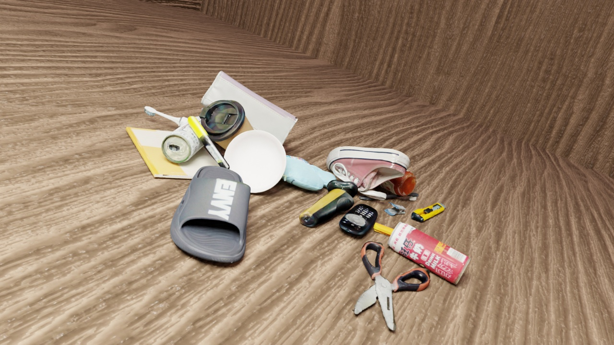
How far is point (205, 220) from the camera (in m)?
0.640
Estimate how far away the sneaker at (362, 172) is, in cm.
95.5
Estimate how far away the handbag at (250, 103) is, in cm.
99.9
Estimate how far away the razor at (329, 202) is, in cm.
82.5
